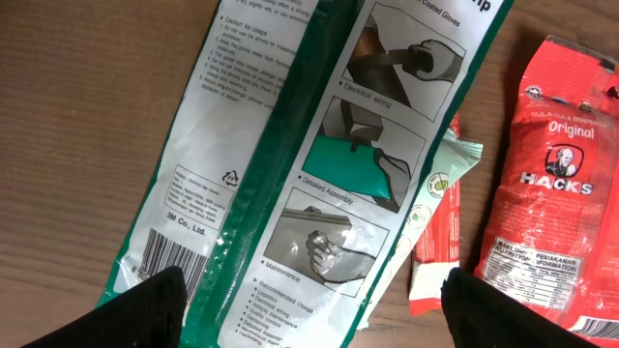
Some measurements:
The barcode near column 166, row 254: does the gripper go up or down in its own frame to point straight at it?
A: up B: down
B: down
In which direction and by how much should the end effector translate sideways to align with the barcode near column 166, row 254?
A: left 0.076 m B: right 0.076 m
A: left 0.076 m
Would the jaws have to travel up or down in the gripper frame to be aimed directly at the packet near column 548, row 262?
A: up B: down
B: down
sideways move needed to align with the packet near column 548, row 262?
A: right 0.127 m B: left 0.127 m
A: right 0.127 m
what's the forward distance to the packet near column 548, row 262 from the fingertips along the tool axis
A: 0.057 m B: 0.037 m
A: 0.057 m
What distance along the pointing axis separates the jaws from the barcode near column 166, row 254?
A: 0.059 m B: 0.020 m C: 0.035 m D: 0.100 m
A: 0.059 m
